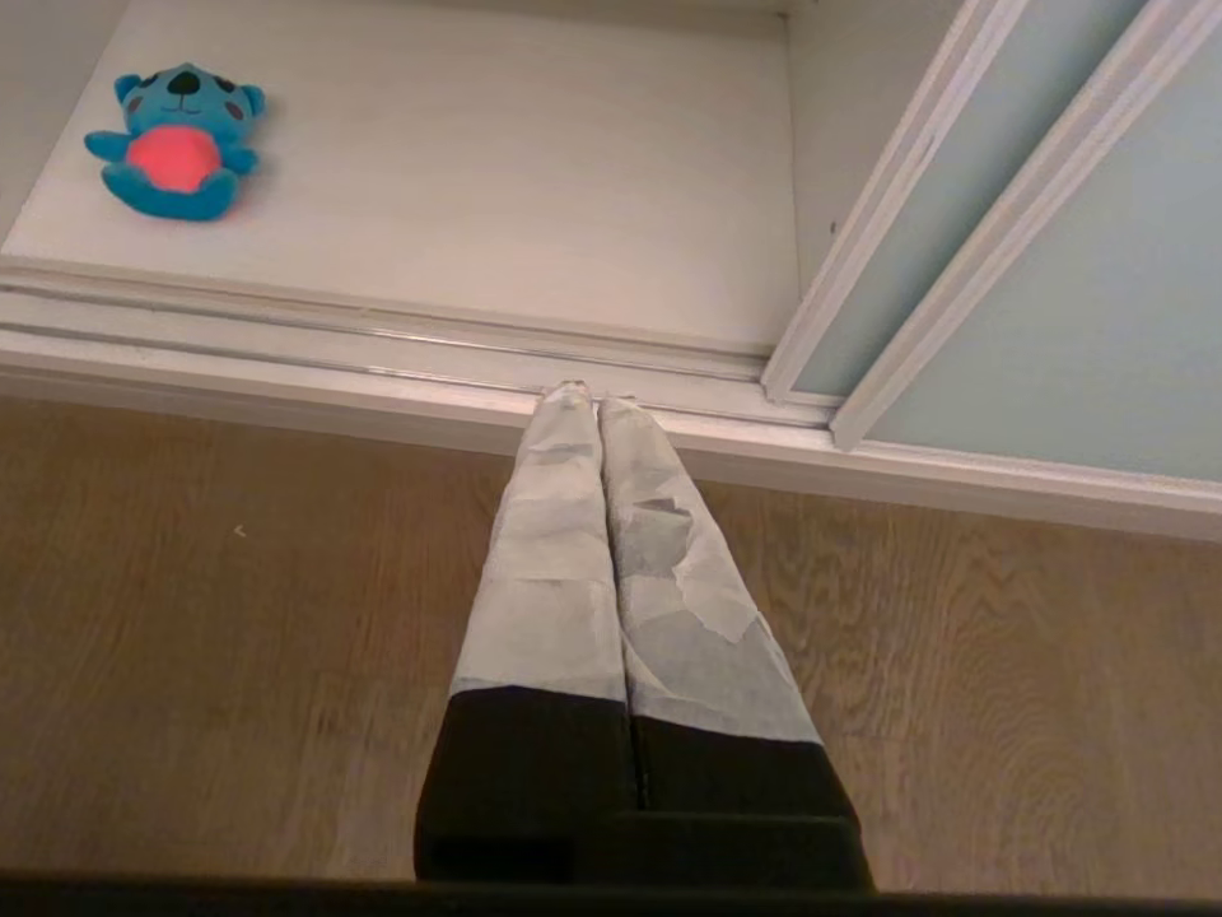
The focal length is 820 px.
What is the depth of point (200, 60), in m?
0.857
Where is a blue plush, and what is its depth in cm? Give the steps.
Position in the image: (181, 144)
Edge pixels: (148, 213), (200, 68)
Size in pixels = √((200 - 148)² + (213 - 68)²) = 154 px
Actual size ≈ 14.4 cm
Distance = focal length × actual size / size in pixels = 820 × 14.4 / 154 = 76.7 cm
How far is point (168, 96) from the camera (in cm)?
73.4
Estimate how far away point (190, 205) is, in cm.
73.9
